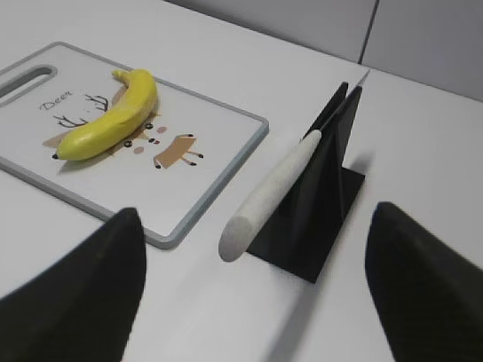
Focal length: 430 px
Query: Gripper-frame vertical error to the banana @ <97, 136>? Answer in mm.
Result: down 110
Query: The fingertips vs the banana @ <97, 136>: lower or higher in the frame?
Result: lower
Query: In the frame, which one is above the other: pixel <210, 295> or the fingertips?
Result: the fingertips
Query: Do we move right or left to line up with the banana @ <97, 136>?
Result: left
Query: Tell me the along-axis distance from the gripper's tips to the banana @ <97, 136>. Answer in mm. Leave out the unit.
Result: 345
